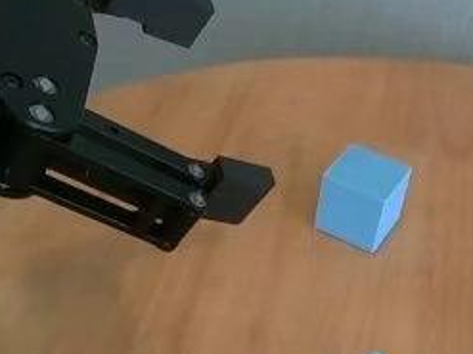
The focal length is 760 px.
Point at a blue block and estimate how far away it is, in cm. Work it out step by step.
Location: (364, 186)
Edge pixels: (342, 240), (379, 154)
Size in the image = √((379 - 342)² + (240 - 154)²) = 94 px
Physical size ≈ 4.2 cm
Depth = focal length · physical size / size in the image = 760 · 4.2 / 94 = 34.0 cm
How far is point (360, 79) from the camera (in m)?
0.46
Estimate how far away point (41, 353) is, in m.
0.27
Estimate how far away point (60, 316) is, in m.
0.28
